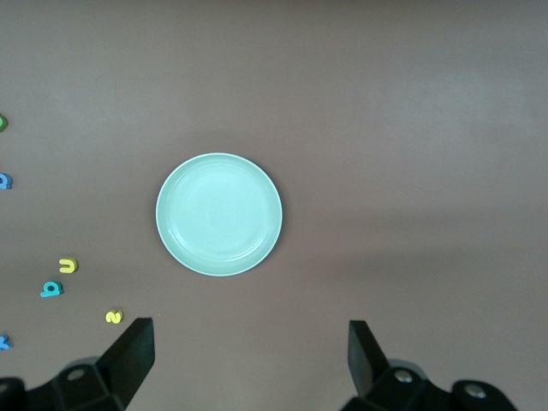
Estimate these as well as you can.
distance camera to the blue plate - 54.1 cm
the blue plate width across - 19.8 cm
